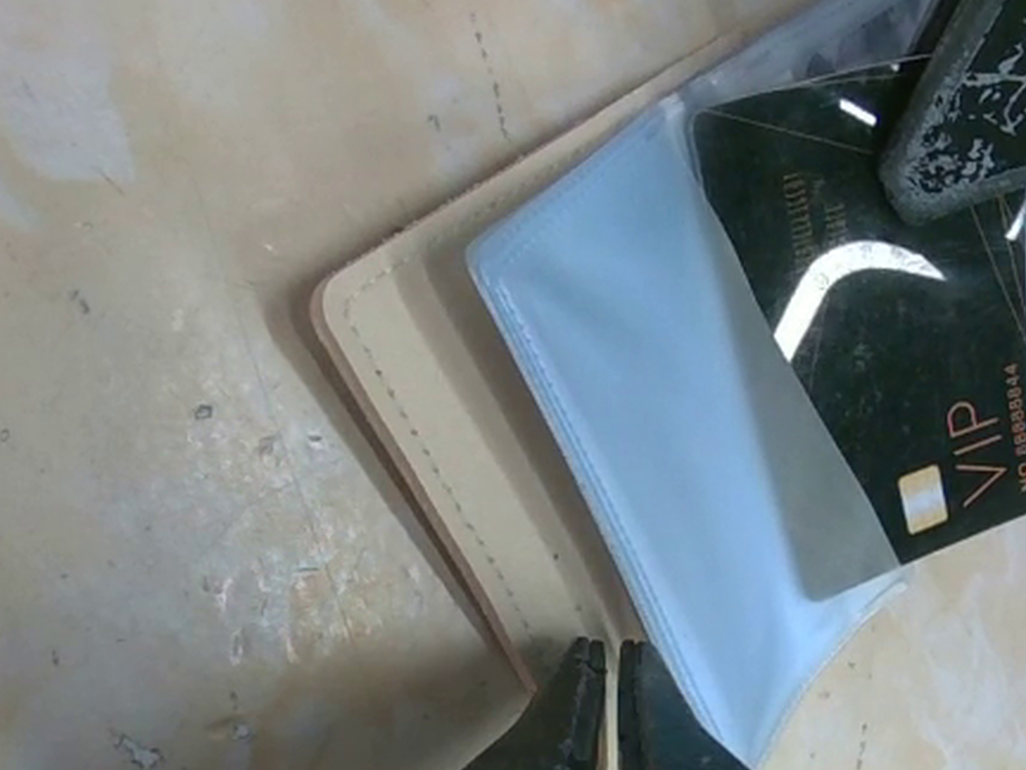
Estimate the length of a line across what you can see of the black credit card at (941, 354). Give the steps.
Actual size: about 8.4 cm
Endpoints: (811, 84), (1019, 514)
Apparent size = sqrt((1019 - 811)^2 + (514 - 84)^2) = 478 px
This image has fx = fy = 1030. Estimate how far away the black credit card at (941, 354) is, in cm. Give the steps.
Depth = focal length * actual size / apparent size = 1030 * 8.4 / 478 = 18.1 cm
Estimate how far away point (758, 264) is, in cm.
16.2
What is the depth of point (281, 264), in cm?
12.8
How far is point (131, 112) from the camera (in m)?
0.118
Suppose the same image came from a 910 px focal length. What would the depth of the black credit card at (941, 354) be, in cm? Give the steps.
Depth = focal length * actual size / apparent size = 910 * 8.4 / 478 = 16.0 cm
